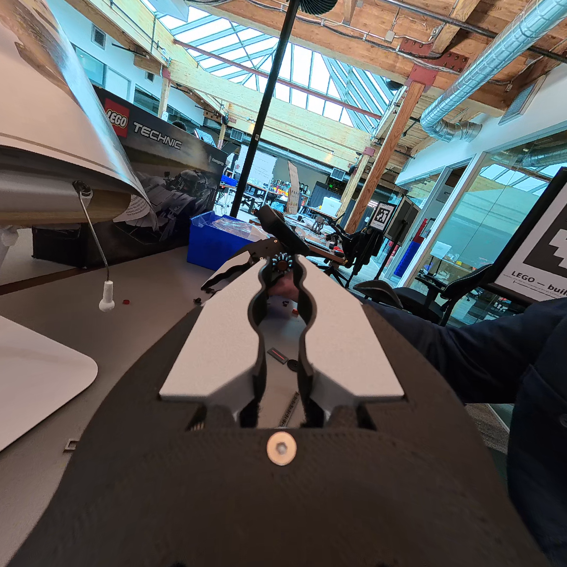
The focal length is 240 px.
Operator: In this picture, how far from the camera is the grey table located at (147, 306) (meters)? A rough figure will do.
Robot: The grey table located at (147, 306) sits 0.36 meters from the camera.
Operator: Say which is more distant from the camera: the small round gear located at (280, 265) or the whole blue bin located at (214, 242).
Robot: Comparing the whole blue bin located at (214, 242) and the small round gear located at (280, 265), the more distant object is the whole blue bin.
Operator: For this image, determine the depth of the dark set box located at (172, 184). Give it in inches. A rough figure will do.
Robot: From where the picture was taken, the dark set box located at (172, 184) is about 19 inches away.
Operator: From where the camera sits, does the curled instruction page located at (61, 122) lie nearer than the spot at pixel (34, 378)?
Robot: Yes
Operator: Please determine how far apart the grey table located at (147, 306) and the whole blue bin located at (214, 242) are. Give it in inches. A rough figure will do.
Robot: The vector from the grey table located at (147, 306) to the whole blue bin located at (214, 242) has a length of 9 inches.
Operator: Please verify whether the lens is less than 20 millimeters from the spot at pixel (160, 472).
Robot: No
